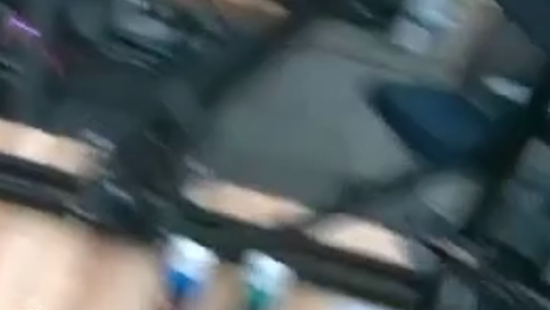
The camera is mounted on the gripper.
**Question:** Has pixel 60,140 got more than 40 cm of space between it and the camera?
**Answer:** Yep

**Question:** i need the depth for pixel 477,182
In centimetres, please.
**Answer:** About 73.4 cm

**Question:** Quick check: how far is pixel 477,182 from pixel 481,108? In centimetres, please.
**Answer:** About 197.7 cm

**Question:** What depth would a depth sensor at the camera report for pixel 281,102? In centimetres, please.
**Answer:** About 357.6 cm

